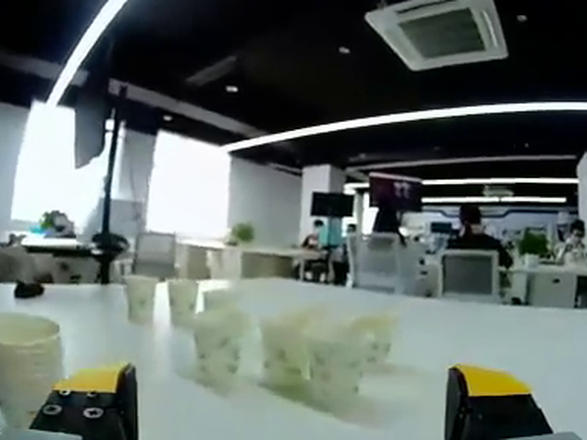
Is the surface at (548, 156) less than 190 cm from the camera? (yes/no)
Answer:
no
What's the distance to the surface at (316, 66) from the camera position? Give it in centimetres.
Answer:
From where the picture was taken, the surface at (316, 66) is about 321.2 cm away.
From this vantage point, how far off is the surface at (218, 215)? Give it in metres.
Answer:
The surface at (218, 215) lies at roughly 6.134 m from the camera.
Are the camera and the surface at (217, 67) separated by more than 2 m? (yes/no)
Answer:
yes
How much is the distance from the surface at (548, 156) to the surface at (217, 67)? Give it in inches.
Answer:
The surface at (548, 156) and the surface at (217, 67) are 212.7 in apart.
